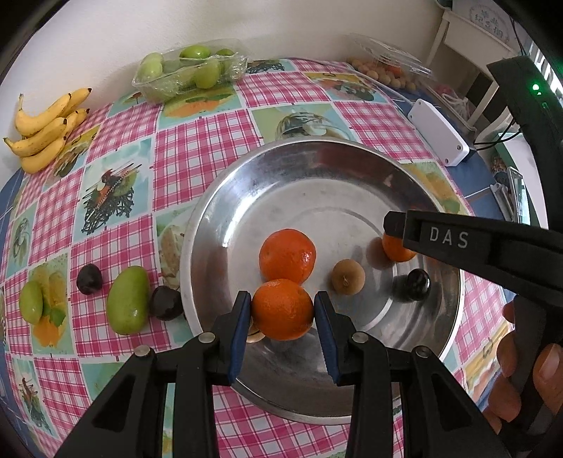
Tell me the distance between pixel [317, 208] and pixel [337, 148]. Report lengths in cm. Number only. Answer: 6.1
Tell me if pixel [317, 208] is beyond 40 centimetres from the camera. Return a boolean. Answer: false
Say the depth of pixel [248, 290]. Report lengths in cm. Number only. Answer: 15.7
How far off is pixel [337, 148] from whoever took this picture in cm? Number only. Answer: 18.5
Could you estimate how far pixel [290, 122] is from the camera in cm? Number only. Answer: 23.2
Pixel [416, 172] farther than pixel [409, 174] by in cm? Number only. Answer: 4.6
